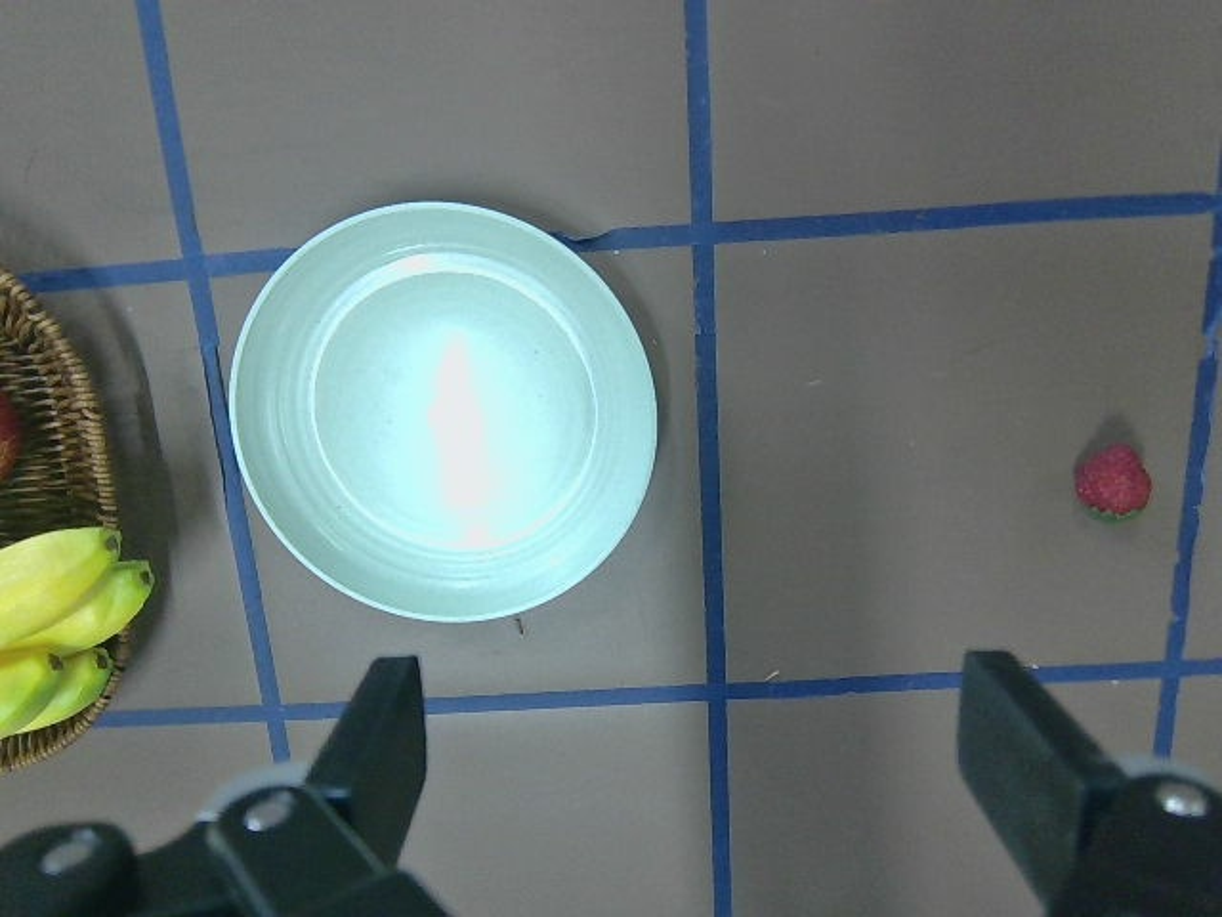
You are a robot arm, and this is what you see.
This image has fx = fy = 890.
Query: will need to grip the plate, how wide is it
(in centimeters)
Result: 19.6 centimetres
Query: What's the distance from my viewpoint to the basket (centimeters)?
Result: 43.5 centimetres
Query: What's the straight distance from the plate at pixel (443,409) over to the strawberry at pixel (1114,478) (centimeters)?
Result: 31.6 centimetres
